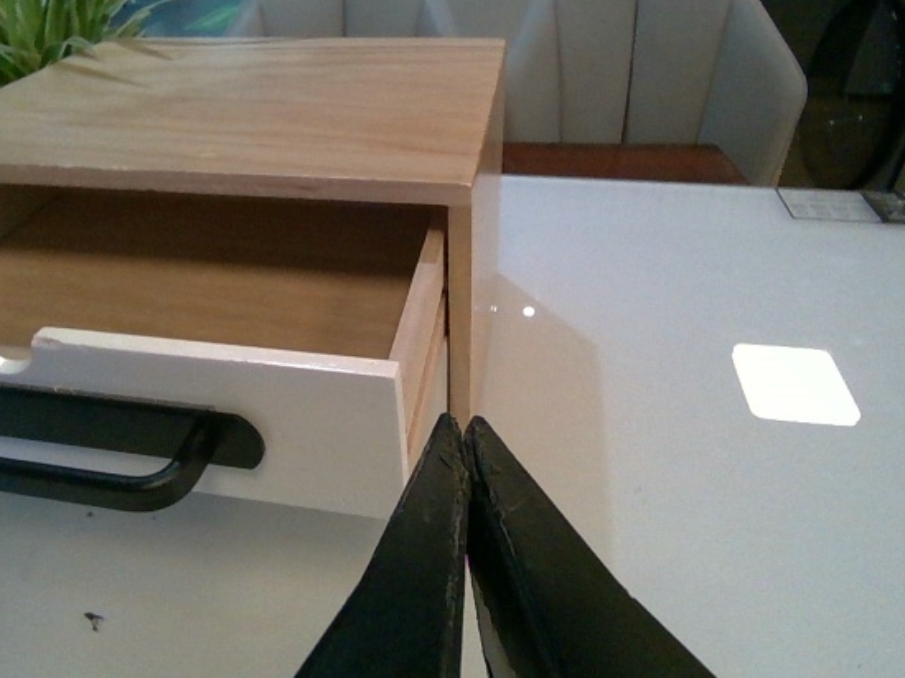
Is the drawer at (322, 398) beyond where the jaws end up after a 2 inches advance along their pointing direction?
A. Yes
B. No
A
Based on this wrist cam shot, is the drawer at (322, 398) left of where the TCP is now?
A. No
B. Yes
B
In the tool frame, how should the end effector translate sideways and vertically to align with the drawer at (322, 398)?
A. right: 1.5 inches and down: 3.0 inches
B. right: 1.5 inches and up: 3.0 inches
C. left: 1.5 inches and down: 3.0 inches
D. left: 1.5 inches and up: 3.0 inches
C
